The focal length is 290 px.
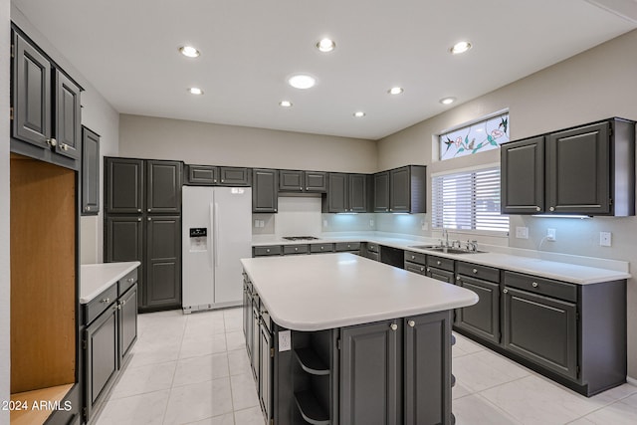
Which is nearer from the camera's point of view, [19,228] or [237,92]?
[19,228]

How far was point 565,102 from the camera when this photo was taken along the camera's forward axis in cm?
280

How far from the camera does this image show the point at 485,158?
366 cm

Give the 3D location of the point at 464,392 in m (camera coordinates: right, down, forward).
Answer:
(1.15, 1.42, 2.29)

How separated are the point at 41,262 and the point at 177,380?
4.80ft

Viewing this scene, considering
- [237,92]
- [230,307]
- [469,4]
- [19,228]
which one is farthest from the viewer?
[230,307]

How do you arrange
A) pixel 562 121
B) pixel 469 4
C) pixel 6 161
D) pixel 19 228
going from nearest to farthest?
pixel 6 161, pixel 19 228, pixel 469 4, pixel 562 121

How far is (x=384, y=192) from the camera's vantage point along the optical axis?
527 centimetres

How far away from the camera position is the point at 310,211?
5.49 metres

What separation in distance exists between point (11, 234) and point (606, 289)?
13.4 feet

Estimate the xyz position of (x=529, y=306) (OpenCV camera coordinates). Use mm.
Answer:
(1836, 816, 2541)

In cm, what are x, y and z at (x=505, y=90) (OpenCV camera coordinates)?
(217, -142, 339)

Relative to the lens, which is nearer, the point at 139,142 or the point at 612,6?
the point at 612,6

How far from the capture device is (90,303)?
6.08 ft

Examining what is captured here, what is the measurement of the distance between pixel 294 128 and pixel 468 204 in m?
3.08

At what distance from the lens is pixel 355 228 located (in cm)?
593

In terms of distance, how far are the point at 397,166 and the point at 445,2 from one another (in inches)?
135

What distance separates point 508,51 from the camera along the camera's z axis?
2645mm

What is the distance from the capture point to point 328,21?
2.25 meters

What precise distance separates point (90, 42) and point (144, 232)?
2.31 meters

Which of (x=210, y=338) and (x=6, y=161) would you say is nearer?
(x=6, y=161)

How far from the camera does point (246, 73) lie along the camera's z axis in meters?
3.09

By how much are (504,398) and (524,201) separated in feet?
5.77
